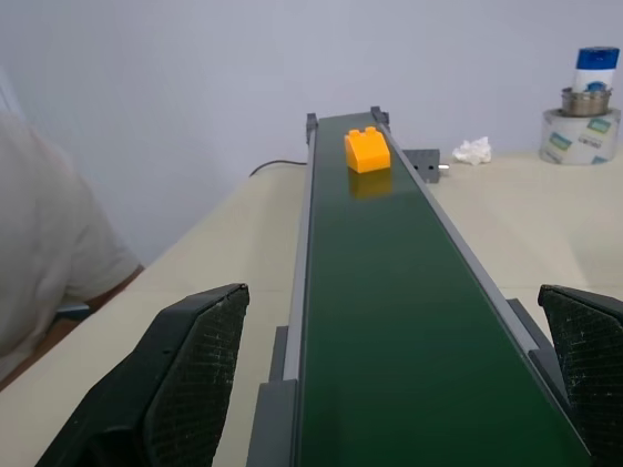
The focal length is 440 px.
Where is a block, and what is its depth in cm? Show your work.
Position in the image: (366, 146)
Edge pixels: (346, 154), (386, 145)
Size in the image = sqrt((386 - 346)**2 + (154 - 145)**2) = 41 px
Real size ~ 3.5 cm
Distance from the camera = focal length * real size / size in the image = 440 * 3.5 / 41 = 37.6 cm
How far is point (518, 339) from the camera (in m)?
0.153
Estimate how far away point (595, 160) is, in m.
0.551
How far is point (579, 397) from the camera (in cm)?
8.8
